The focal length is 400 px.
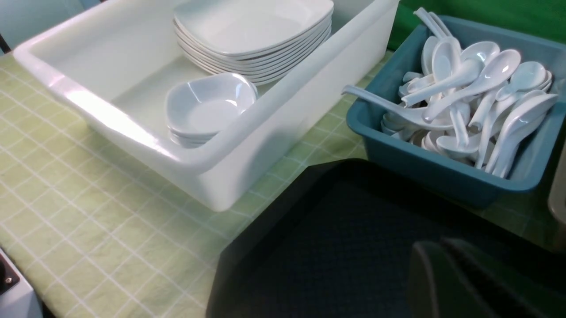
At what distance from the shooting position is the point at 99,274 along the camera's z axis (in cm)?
48.9

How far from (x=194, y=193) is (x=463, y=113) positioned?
365mm

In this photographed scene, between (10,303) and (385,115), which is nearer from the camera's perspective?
(10,303)

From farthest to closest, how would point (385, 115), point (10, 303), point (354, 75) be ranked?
point (354, 75), point (385, 115), point (10, 303)

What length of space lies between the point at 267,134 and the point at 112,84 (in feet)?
1.17

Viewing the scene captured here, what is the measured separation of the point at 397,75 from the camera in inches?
23.18

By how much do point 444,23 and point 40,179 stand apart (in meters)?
0.67

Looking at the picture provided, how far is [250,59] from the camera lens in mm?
641

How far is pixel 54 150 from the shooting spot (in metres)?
0.64

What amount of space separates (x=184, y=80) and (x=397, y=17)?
0.40 meters

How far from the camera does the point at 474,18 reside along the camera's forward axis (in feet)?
2.16

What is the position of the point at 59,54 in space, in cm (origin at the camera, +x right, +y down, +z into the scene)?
(-35.8, -17.4, 62.2)

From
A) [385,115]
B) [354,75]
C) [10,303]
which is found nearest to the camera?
[10,303]

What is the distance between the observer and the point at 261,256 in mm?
482

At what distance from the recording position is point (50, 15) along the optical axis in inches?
39.87

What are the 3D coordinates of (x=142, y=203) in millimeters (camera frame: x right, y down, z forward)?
(-206, 52, 557)

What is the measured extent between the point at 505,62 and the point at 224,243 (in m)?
0.44

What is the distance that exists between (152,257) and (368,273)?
0.26m

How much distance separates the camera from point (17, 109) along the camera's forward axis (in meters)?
0.72

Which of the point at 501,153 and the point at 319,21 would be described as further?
the point at 319,21

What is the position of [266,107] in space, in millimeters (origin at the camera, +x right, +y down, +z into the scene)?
(-28, -67, 458)

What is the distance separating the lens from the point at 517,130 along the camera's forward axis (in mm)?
506
